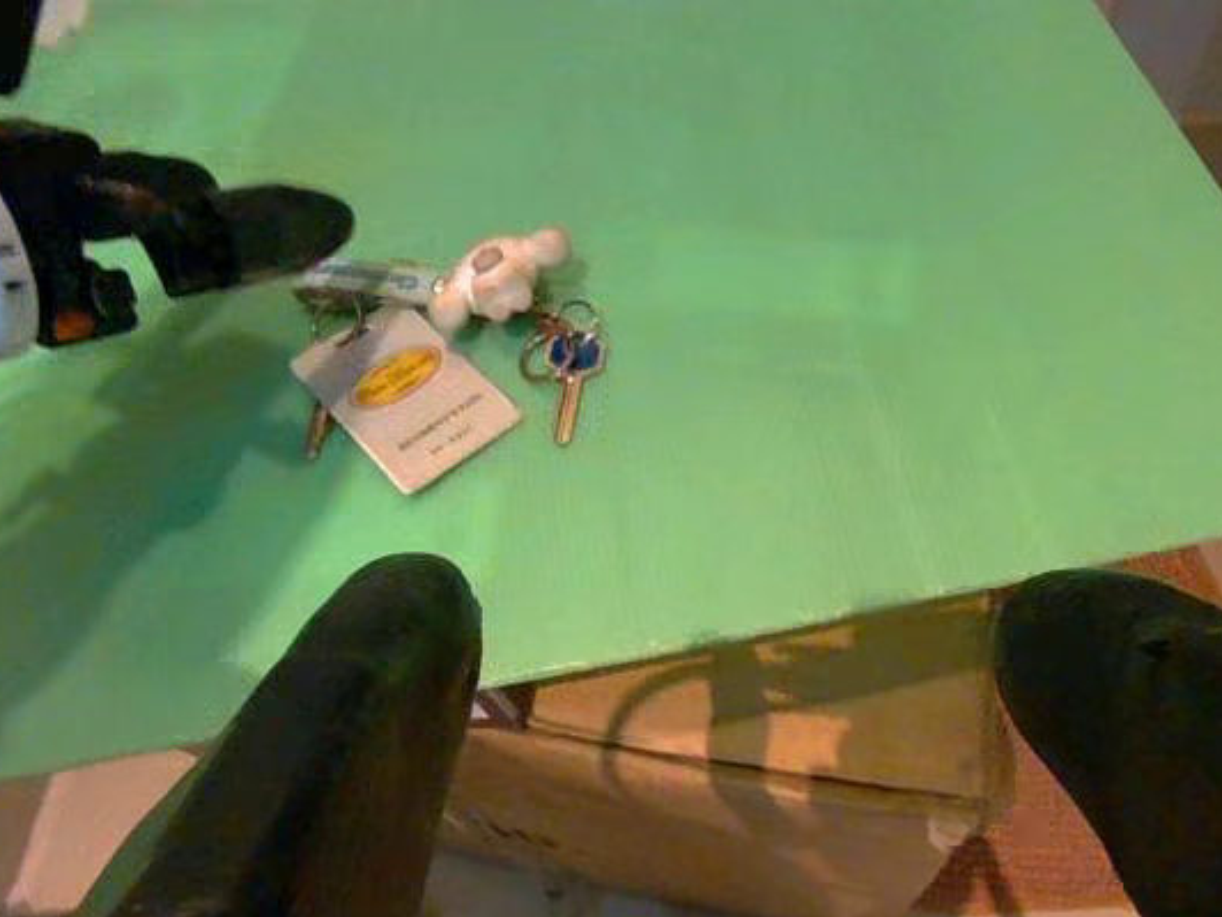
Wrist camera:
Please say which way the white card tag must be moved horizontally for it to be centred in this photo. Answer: Right.
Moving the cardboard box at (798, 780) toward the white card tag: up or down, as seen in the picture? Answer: Up.
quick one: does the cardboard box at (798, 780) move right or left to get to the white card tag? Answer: Left.
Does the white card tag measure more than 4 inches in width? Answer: No.
